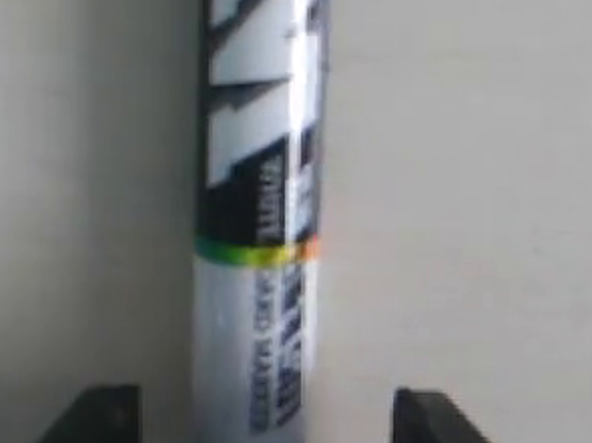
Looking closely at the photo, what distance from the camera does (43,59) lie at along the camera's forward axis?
11.8 centimetres

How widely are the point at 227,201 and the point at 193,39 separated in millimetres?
23

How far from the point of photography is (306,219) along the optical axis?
0.374 ft

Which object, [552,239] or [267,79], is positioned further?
[552,239]

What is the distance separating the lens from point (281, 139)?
4.30 inches

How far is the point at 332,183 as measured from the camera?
12.6 cm

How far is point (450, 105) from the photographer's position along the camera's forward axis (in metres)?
0.13

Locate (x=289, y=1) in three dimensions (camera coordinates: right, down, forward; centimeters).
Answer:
(-0.1, -2.4, 10.6)

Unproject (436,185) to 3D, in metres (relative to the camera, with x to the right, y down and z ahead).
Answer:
(0.018, -0.005, 0.128)

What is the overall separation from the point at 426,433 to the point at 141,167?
48mm

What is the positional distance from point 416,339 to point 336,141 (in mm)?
30

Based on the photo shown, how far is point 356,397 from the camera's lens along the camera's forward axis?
135mm

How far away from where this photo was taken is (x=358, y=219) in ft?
0.42

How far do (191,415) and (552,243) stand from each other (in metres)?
0.05

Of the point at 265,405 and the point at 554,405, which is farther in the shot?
the point at 554,405

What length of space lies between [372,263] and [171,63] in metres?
0.04

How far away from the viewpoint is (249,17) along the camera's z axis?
10.5 centimetres

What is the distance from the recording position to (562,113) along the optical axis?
0.13 metres

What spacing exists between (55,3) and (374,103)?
0.04m

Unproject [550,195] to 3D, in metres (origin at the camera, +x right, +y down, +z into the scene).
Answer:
(0.033, -0.003, 0.131)
